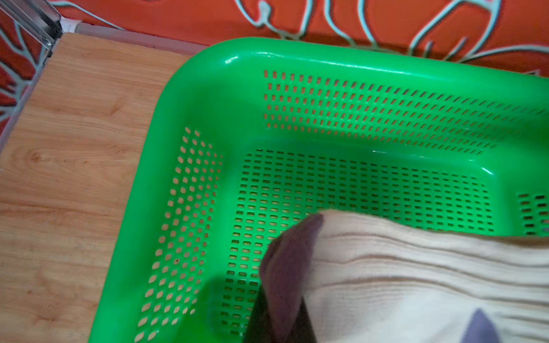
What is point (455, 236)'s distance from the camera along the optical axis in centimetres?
12.4

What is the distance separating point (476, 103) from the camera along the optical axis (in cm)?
17.3

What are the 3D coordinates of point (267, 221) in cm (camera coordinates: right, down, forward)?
(-0.7, 4.7, 21.5)

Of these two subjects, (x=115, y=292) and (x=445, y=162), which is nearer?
(x=115, y=292)

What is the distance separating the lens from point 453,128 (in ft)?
0.665

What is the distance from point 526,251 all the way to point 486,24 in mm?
215

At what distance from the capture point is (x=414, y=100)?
0.179 metres

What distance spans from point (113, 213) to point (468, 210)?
368 millimetres

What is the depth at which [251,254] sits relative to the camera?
0.207 metres

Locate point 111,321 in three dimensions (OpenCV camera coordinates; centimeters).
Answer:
(-8.4, 7.2, 11.3)

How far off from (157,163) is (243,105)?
3.57 inches

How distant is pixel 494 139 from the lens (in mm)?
206

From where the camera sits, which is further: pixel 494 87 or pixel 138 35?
pixel 138 35

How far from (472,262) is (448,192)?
134 millimetres

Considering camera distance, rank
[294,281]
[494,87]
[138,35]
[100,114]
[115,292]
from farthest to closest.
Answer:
[138,35] → [100,114] → [494,87] → [115,292] → [294,281]

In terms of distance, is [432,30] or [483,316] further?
[432,30]

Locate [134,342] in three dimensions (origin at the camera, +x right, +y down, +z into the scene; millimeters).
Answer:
(-77, 88, 120)

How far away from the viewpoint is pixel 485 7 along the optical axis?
197 millimetres

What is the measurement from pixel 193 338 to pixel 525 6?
395mm

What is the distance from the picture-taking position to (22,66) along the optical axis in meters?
0.289

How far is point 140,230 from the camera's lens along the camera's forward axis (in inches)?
4.95

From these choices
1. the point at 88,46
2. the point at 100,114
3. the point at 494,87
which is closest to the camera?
the point at 494,87

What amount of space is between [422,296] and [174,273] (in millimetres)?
160
